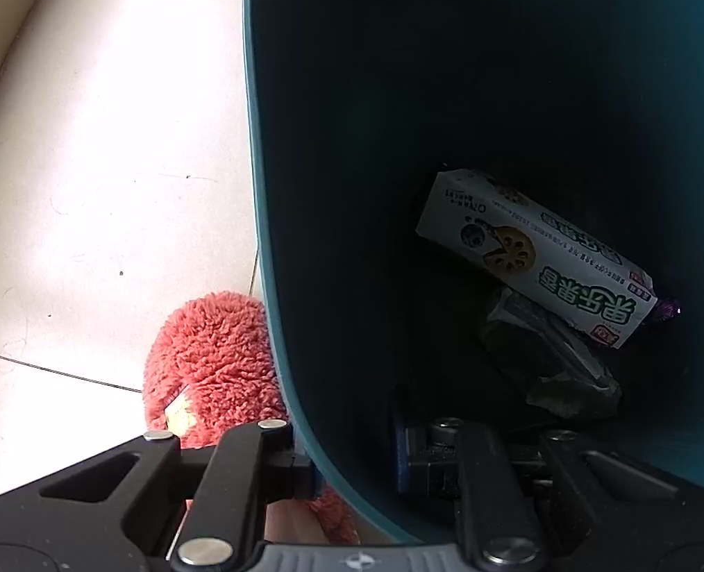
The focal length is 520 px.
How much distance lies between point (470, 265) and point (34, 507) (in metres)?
0.33

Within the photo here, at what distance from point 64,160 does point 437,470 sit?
550mm

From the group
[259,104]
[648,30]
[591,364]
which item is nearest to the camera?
[259,104]

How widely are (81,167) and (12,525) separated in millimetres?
528

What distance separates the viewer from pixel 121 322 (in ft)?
1.47

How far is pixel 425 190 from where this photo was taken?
0.35m

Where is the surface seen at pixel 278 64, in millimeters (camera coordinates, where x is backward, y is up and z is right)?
(-153, 69, -23)

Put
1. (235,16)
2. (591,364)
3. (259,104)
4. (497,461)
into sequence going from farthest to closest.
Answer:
(235,16) > (591,364) > (259,104) > (497,461)

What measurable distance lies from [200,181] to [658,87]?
38.5 centimetres

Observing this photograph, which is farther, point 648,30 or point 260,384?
point 260,384

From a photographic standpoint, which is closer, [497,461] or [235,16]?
[497,461]

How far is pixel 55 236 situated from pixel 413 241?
36.9cm

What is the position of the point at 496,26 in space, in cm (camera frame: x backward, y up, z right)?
(-23.6, 13.1, 7.3)

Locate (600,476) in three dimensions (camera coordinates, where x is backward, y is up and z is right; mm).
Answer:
(-79, -33, 42)

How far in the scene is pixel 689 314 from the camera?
0.28 metres

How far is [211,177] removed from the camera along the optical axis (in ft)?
1.53

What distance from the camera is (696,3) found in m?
0.19

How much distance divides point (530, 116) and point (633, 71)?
0.07 meters

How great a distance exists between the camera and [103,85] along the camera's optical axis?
52.3 cm

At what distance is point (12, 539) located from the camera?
0.05 meters

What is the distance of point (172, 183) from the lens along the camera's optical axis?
474mm

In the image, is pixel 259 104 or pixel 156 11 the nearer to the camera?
pixel 259 104

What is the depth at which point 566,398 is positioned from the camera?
329mm
